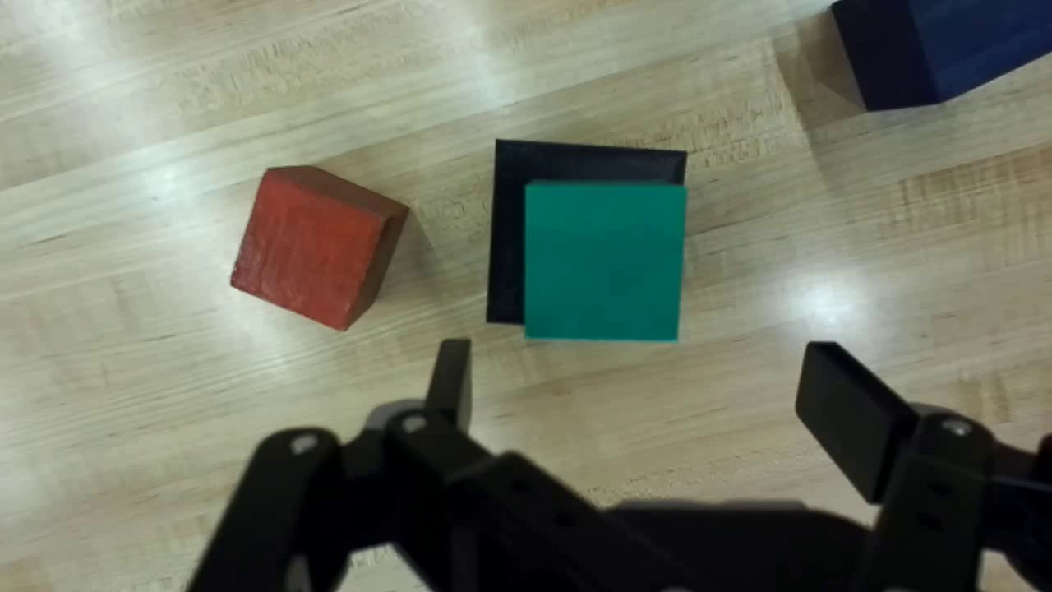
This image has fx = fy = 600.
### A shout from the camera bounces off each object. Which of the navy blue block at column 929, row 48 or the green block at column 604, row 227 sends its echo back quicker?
the green block

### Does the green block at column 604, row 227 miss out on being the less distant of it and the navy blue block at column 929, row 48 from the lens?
no

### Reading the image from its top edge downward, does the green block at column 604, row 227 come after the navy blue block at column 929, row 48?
yes

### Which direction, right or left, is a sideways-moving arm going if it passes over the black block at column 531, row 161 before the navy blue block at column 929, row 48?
right

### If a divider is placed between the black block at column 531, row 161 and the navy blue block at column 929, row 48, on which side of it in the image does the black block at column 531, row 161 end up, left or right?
left

